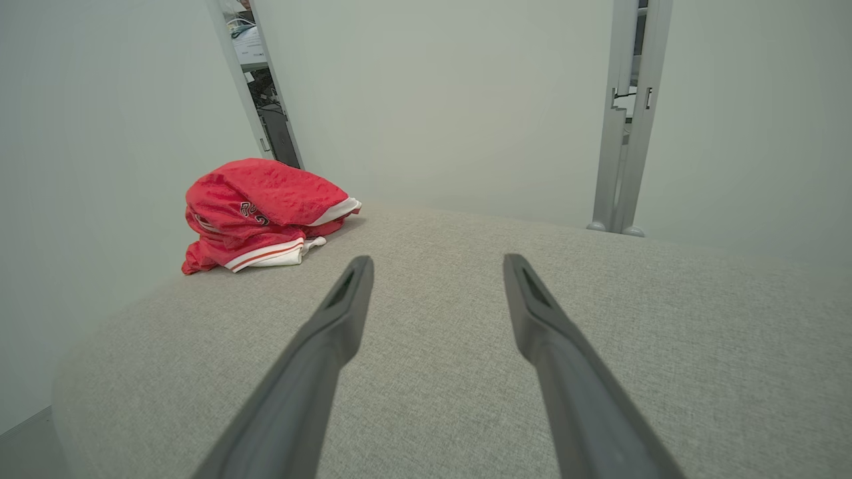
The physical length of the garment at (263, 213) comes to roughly 24.1 cm.
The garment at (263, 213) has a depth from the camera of 41.9 cm.
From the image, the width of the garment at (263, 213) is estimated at 14.9 cm.
